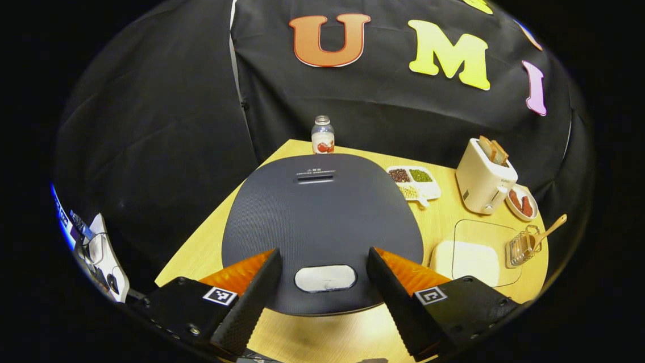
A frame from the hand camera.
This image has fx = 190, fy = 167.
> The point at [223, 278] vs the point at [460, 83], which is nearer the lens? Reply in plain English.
It's the point at [223, 278].
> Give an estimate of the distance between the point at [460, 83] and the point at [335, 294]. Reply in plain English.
Straight line: 725 millimeters.
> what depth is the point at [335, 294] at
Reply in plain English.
119 millimeters from the camera.
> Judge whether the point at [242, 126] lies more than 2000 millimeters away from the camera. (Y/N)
N
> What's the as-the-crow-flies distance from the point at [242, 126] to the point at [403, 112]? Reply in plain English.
Just about 715 millimeters.
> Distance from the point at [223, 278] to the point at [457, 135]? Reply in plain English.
Straight line: 754 millimeters.
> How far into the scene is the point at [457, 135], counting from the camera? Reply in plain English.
I'd estimate 518 millimeters.
